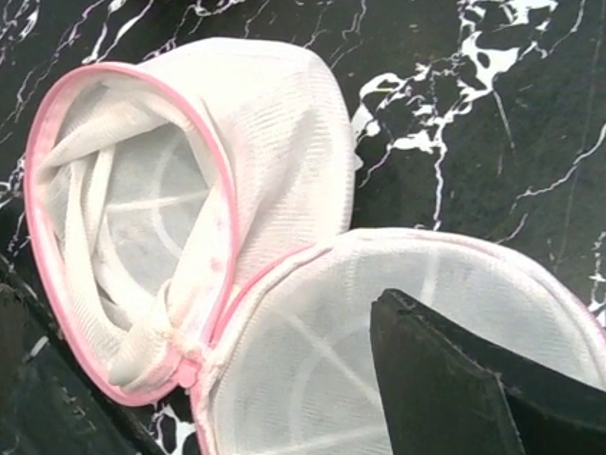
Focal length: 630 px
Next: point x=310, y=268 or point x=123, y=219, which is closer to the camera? Point x=310, y=268.
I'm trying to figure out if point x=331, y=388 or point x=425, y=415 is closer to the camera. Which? Point x=425, y=415.
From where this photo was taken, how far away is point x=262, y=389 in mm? 265 mm.
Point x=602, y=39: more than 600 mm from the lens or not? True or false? False.
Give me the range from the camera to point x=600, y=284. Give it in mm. 252 mm.
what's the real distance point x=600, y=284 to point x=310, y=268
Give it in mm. 110 mm.
